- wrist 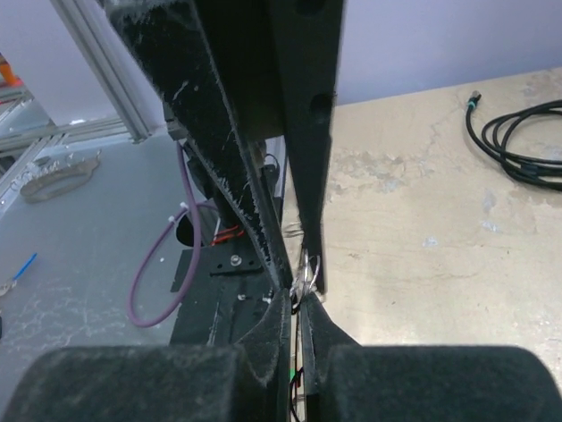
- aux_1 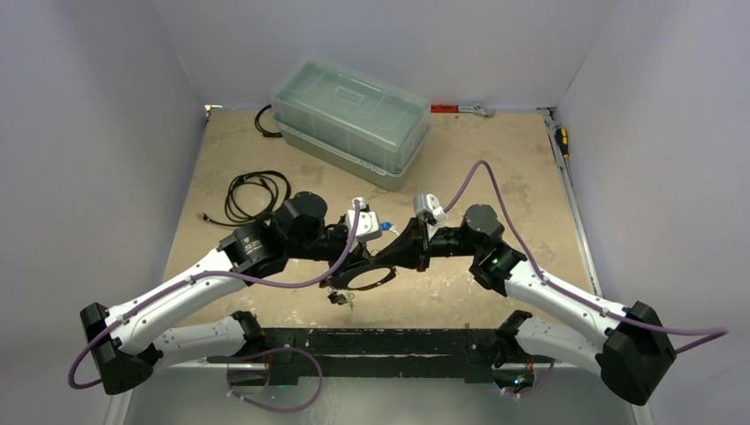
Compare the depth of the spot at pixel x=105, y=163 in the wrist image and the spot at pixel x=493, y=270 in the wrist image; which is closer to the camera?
Closer: the spot at pixel x=493, y=270 in the wrist image
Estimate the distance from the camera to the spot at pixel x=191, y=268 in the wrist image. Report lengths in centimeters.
Roughly 43.5 cm from the viewpoint.
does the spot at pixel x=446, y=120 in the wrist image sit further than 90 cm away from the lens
no
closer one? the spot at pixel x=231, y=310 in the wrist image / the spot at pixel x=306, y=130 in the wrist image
The spot at pixel x=306, y=130 in the wrist image, it seems.
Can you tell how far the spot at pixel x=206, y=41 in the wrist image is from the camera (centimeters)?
It's roughly 10.3 cm from the lens.
